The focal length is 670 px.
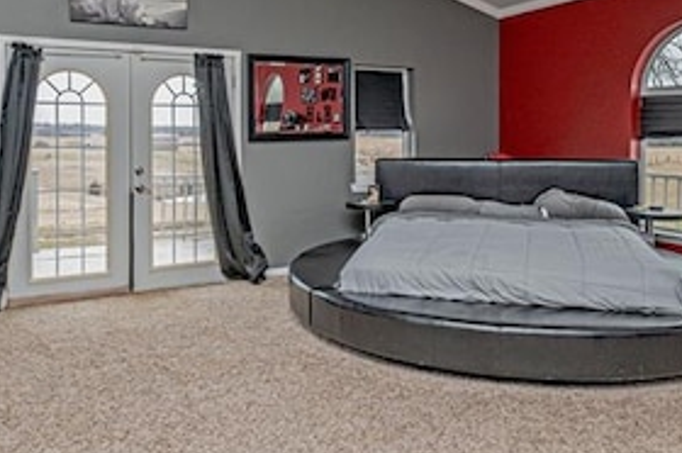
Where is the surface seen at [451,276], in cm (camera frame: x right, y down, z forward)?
(62, 26, 387)

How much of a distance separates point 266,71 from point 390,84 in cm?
139

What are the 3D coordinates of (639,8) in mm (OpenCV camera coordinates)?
(2555, -1887, 5636)

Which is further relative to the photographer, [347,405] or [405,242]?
[405,242]

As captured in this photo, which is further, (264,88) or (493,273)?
(264,88)

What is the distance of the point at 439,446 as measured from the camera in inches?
113

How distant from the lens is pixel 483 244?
4.09 m

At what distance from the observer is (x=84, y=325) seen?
4.58 m

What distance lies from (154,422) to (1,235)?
2465 mm

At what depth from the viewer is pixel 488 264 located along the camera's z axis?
387 cm

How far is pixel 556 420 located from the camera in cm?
314

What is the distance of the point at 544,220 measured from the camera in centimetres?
496

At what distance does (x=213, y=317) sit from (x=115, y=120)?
1.76 m

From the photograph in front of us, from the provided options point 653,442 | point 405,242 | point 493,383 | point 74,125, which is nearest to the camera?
point 653,442

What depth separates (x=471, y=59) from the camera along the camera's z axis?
694cm

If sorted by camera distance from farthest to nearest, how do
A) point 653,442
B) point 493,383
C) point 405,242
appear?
point 405,242 > point 493,383 > point 653,442

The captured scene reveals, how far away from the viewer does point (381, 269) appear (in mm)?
4008

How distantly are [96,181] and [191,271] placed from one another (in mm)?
1096

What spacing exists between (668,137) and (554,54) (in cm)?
137

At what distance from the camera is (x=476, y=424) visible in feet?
10.1

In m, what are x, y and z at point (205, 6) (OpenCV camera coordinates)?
(-1.14, -1.87, 5.45)

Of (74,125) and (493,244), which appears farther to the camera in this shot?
(74,125)

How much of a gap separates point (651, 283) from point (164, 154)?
3687 millimetres
